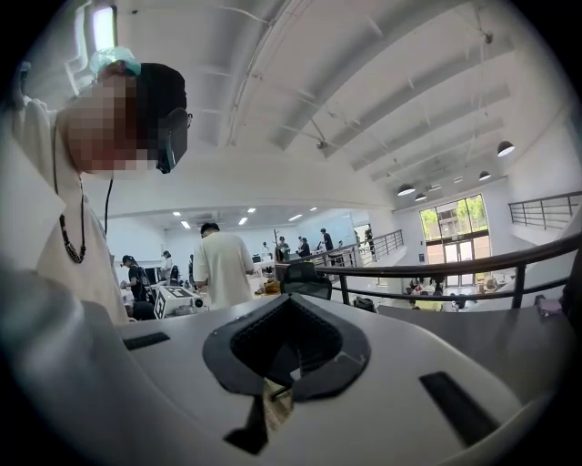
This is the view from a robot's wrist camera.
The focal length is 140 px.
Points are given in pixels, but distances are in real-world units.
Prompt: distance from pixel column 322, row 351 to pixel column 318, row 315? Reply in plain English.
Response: The vector from pixel column 322, row 351 to pixel column 318, row 315 has a length of 1.0 in.

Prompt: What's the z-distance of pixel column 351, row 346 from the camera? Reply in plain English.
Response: The distance from the camera to pixel column 351, row 346 is 2.1 in.

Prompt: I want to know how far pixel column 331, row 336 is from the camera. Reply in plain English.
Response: Judging by eye, pixel column 331, row 336 is 2.6 in from the camera.

